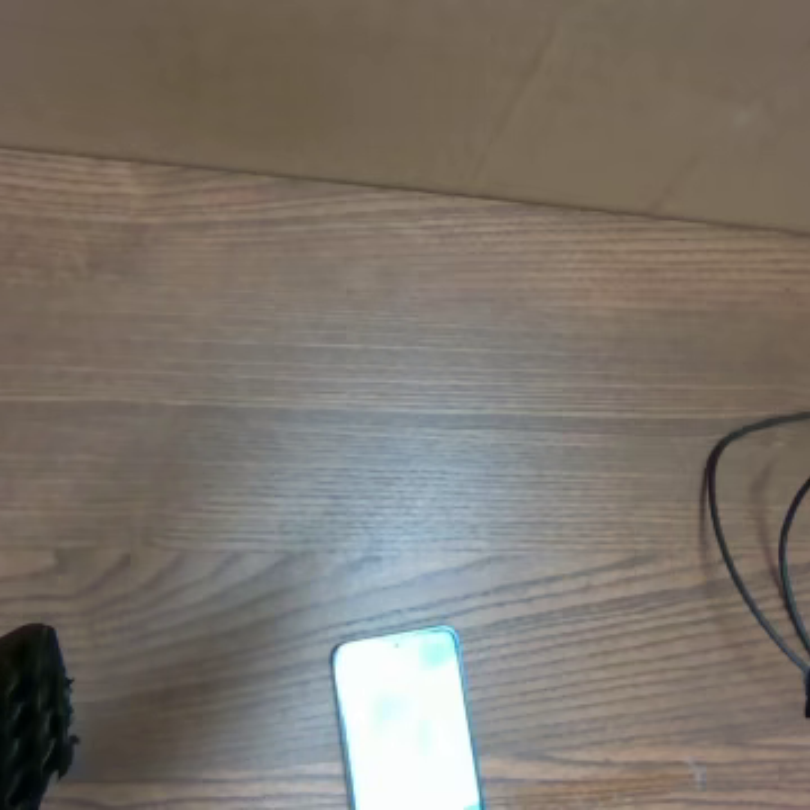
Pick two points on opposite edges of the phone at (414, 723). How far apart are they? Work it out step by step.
Real span ~ 7.3 cm
Edge pixels: (343, 734), (465, 716)
Span in the image = sqrt((465 - 343)**2 + (734 - 716)**2) = 123 px
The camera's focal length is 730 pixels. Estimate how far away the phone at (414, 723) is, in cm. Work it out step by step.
Depth = focal length * real span / span in the image = 730 * 7.3 / 123 = 43.3 cm
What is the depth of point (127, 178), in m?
0.481
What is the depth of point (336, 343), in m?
0.484
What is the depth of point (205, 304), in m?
0.471
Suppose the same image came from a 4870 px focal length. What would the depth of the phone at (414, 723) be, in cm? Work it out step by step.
Depth = focal length * real span / span in the image = 4870 * 7.3 / 123 = 289.0 cm
